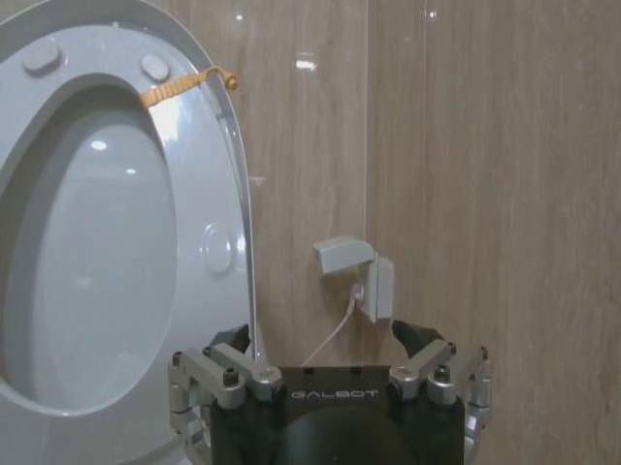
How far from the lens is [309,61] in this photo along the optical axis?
742mm

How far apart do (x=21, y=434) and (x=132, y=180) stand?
23.0cm

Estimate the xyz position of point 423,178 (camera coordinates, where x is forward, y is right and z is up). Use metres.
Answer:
(0.624, 0.220, 0.088)

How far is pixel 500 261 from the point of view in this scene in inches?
17.45

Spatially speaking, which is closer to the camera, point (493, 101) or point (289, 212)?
point (493, 101)

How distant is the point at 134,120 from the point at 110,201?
8.6 centimetres

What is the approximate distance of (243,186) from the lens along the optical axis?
38.6cm

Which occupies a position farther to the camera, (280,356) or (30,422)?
(280,356)

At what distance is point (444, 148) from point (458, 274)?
17.1 cm

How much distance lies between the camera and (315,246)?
694 millimetres

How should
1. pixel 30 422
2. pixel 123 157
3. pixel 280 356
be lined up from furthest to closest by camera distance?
pixel 280 356
pixel 123 157
pixel 30 422

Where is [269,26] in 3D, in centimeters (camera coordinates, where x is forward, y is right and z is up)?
(72.3, -10.2, 36.7)

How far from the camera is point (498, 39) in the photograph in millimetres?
435

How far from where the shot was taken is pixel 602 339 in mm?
313

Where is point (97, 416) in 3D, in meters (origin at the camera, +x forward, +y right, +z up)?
(0.298, -0.207, -0.129)

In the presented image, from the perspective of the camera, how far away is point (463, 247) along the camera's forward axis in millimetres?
520

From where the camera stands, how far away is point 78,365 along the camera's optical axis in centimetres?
36.5

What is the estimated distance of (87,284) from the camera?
1.252ft

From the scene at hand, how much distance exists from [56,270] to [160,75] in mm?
220

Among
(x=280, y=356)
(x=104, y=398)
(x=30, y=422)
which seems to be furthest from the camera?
(x=280, y=356)

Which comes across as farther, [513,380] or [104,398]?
[513,380]

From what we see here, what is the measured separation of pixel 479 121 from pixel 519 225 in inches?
5.48

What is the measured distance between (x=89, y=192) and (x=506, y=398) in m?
0.60
